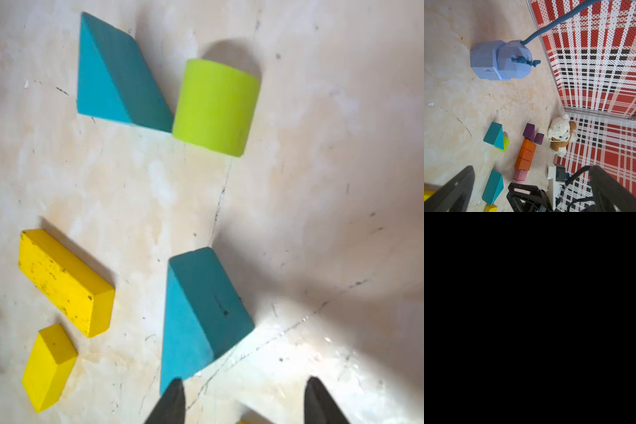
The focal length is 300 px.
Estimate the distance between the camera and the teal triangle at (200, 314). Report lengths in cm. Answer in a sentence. It's 11.2 cm away.
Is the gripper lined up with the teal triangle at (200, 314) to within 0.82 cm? no
